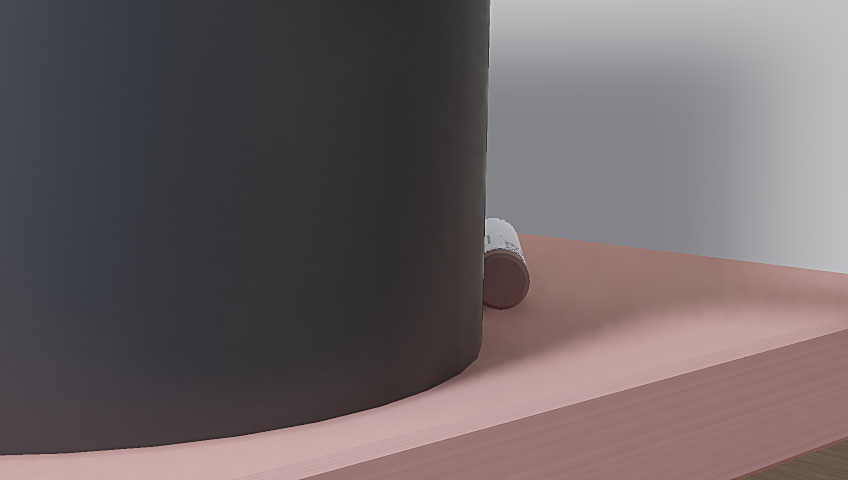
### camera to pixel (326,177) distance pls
24.2 centimetres.

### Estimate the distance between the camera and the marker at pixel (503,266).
34.6 centimetres.

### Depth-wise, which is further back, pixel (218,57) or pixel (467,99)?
Pixel (467,99).

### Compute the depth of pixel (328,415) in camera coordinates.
24.9 centimetres.

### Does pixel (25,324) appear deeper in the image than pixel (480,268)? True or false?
False.

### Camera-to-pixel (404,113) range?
25.4 centimetres.

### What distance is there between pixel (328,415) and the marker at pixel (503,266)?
10.6 centimetres.

